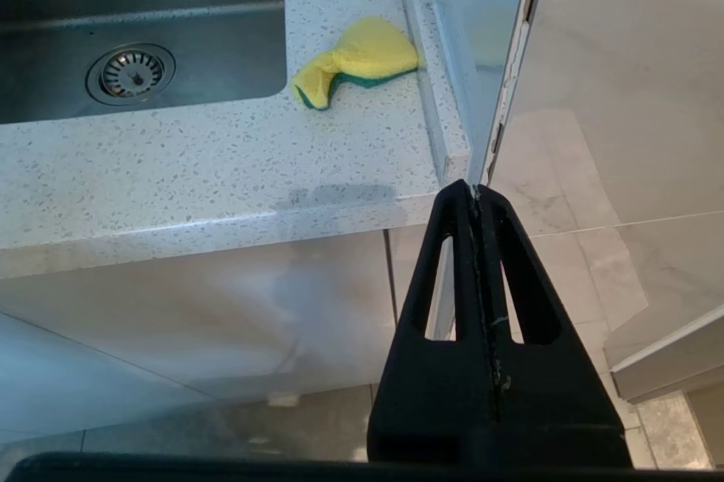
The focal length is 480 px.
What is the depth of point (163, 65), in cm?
65.8
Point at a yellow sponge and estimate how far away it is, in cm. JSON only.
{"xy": [370, 57], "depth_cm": 35.4}
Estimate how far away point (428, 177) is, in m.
0.331
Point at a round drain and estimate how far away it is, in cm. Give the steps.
Pixel: (132, 72)
Edges: (86, 85), (173, 63)
Size in pixels = sqrt((173 - 86)^2 + (85 - 63)^2) = 90 px
Real size: about 11.7 cm
Depth = focal length * real size / size in pixels = 480 * 11.7 / 90 = 62.4 cm
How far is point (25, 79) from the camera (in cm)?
63.5
